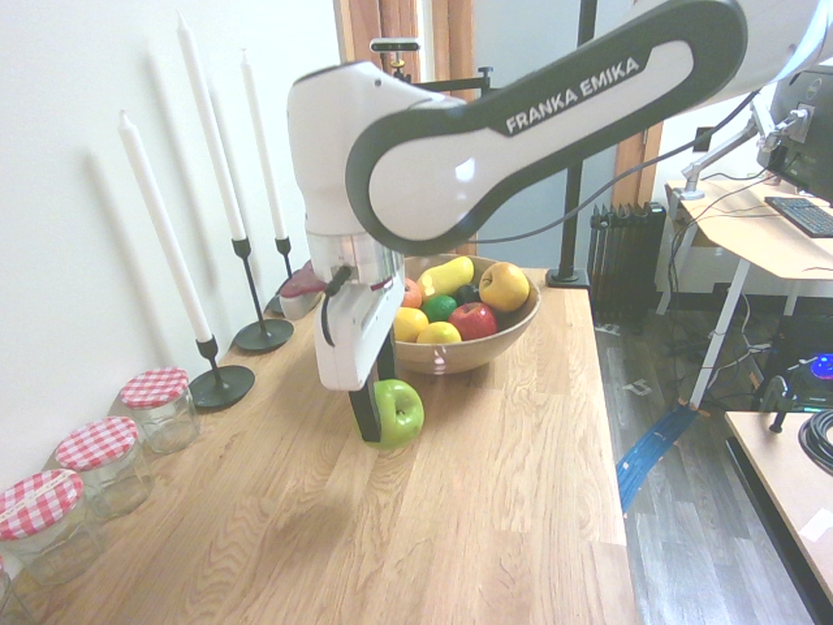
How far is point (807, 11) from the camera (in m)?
0.313
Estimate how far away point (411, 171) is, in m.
0.328
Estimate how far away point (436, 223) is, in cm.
34.2
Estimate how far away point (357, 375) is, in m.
0.449
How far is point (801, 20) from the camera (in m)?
0.316
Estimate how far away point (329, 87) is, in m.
0.403
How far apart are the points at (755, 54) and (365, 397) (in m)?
0.413
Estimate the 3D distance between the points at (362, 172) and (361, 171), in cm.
0.2
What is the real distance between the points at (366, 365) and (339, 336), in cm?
5.0
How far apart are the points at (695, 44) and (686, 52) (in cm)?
0.6
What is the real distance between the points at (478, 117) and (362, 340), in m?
0.220
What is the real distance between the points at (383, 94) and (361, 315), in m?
0.187
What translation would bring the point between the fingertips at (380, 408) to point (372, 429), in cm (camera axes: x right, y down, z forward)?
-0.6, 1.5, -3.7
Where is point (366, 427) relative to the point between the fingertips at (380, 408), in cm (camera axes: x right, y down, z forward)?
-1.3, 1.4, -3.7
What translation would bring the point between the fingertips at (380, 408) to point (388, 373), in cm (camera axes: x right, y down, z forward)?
0.8, -3.8, 1.6
